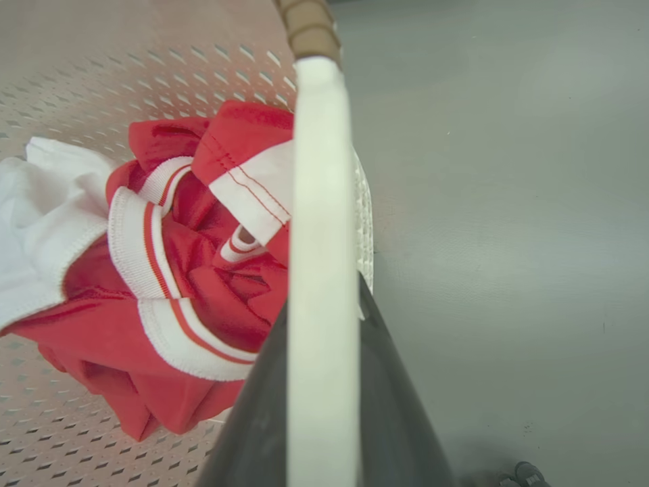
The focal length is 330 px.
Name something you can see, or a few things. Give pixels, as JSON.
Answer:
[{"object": "basket", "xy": [365, 216]}]

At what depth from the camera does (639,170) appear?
0.304m

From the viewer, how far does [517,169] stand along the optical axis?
0.318 metres

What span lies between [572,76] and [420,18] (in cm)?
17.5

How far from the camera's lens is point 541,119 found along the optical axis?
0.337m

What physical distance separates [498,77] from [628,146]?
14.5cm

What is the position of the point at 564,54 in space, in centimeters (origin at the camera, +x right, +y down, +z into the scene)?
(25.2, -19.9, 34.7)

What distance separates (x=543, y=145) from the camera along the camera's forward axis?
326 millimetres

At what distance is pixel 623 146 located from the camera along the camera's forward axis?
0.314 meters

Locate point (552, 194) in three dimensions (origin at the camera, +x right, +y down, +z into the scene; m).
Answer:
(0.216, -0.047, 0.307)

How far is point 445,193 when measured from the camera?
1.019 feet

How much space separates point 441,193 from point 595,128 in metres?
0.178

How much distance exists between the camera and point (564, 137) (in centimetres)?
32.7

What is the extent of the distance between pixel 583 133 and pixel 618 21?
0.129 meters

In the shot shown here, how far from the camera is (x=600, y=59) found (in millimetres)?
335
